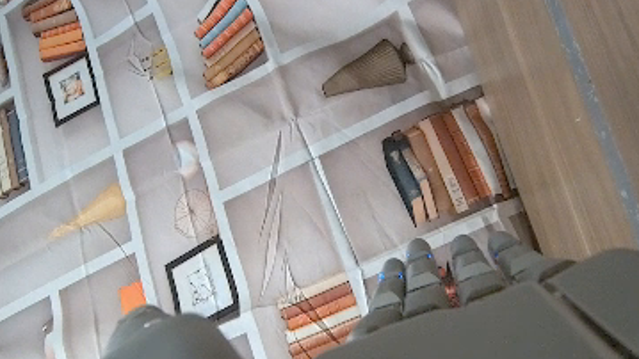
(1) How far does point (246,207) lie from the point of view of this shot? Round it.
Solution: About 59cm
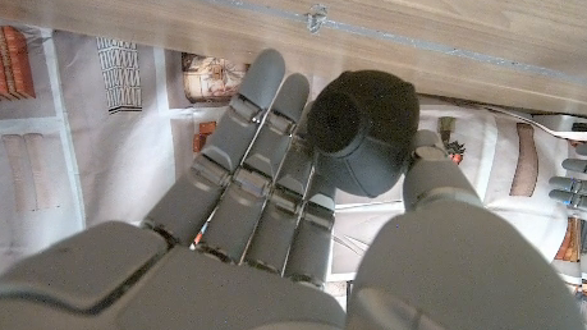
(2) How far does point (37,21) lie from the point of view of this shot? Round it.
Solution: About 46cm
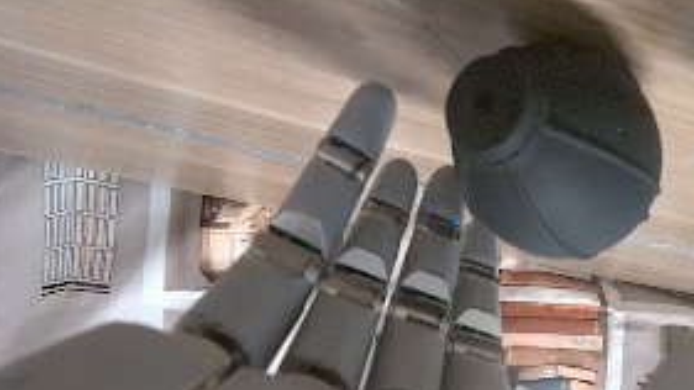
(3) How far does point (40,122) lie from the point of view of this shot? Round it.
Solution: About 42cm
